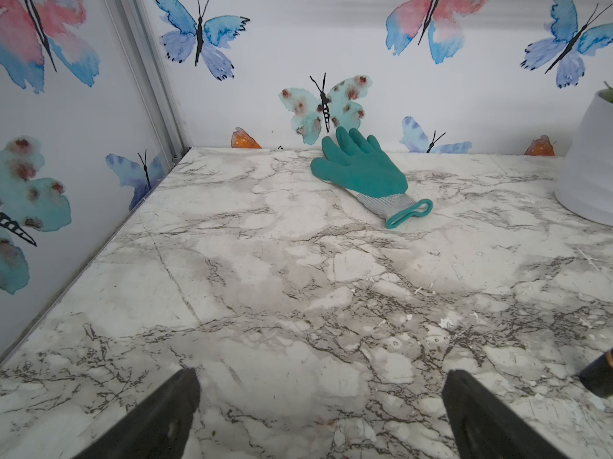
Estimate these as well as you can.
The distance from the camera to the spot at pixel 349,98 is 16.8 in.
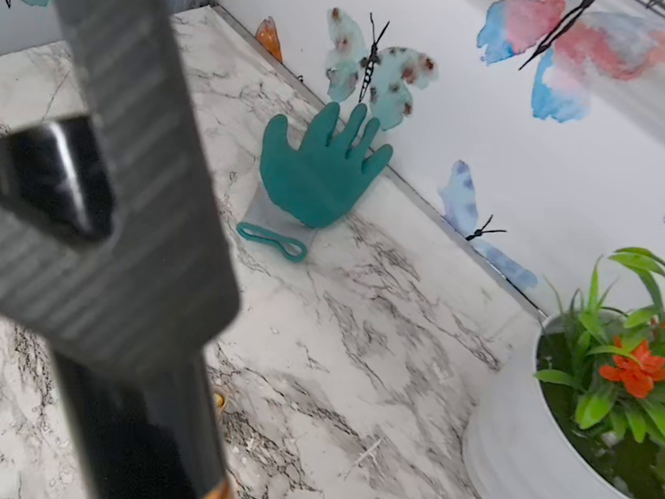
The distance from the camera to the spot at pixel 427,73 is 23.0 in.
